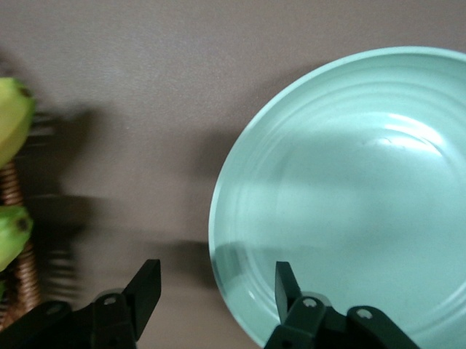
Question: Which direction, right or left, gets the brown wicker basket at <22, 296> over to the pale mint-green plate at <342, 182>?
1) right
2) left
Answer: 1

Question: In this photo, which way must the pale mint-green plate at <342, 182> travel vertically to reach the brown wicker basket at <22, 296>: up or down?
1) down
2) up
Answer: 1

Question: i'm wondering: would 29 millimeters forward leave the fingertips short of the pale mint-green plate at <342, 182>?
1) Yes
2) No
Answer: 2

